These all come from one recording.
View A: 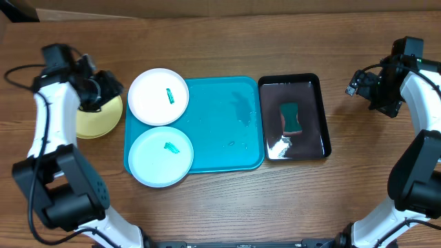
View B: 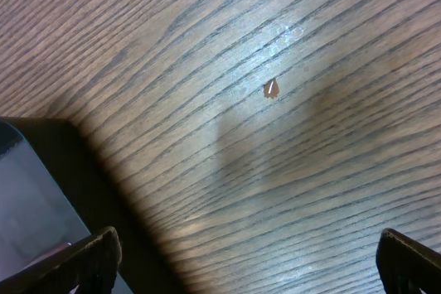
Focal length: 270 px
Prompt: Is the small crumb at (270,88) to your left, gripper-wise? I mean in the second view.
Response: No

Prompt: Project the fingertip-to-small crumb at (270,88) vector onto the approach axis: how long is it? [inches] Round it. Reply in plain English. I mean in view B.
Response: Counting only the direction the gripper points, the small crumb at (270,88) is ahead of the jaw tips by 3 inches.

